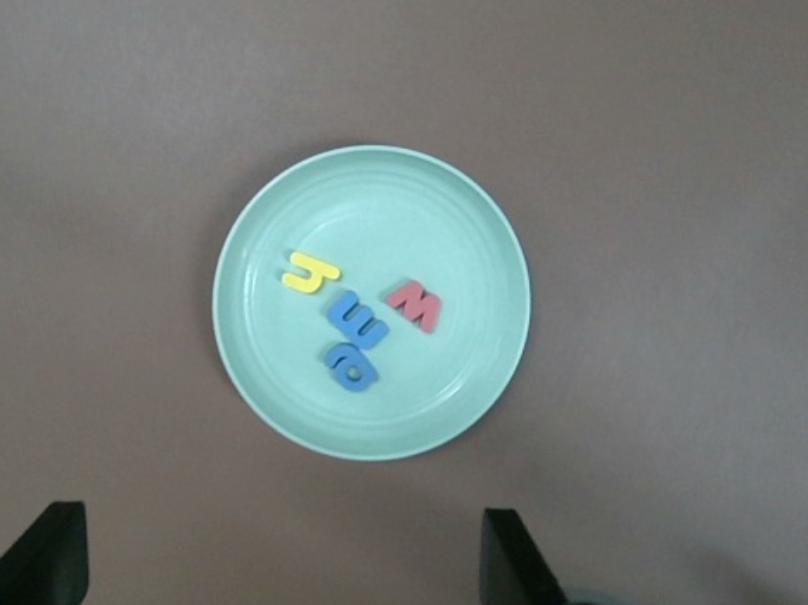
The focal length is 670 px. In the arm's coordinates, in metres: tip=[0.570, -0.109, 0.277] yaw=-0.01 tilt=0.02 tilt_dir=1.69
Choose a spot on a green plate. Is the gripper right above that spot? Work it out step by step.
Green plate: pixel (393, 215)
Spot straight below the gripper: (313, 353)
Offset right in the picture ≈ 0.054 m
Offset up in the picture ≈ 0.091 m
Picture right, in the arm's axes = (cos(yaw), sin(yaw)) = (cos(-0.01), sin(-0.01)) = (1.000, -0.010)
Picture up, in the arm's axes = (-sin(yaw), cos(yaw)) = (0.010, 1.000)
Move = offset right · picture right + offset up · picture up = 0.054 · (1.000, -0.010) + 0.091 · (0.010, 1.000) = (0.055, 0.090) m
Goal = tip + move = (0.570, -0.109) + (0.055, 0.090) = (0.625, -0.019) m
Distance to move = √(0.055² + 0.090²) = 0.105 m
Lined up (within 0.02 m)? 0.105 ≥ 0.02, so no
